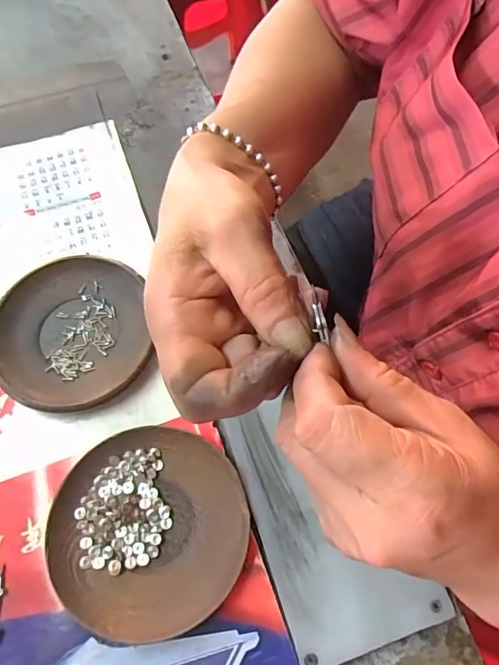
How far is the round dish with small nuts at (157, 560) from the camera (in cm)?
28.7
